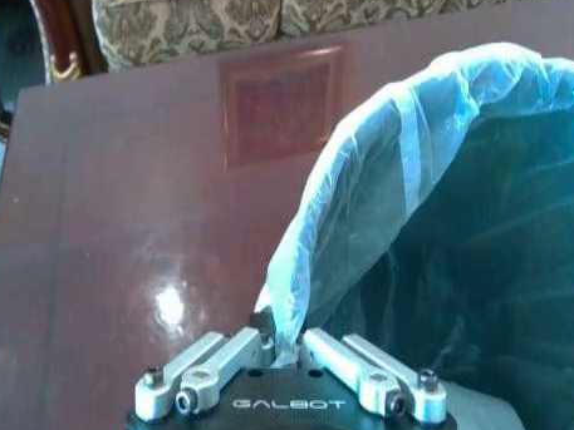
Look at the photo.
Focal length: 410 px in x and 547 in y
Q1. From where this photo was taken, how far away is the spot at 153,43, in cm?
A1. 108.5 centimeters.

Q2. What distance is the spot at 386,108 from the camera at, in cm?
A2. 22.7 centimeters.

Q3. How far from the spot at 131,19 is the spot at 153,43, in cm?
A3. 7.4 centimeters.

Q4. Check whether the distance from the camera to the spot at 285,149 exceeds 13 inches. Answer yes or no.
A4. Yes.

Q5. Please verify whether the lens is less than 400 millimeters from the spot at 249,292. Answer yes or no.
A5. No.

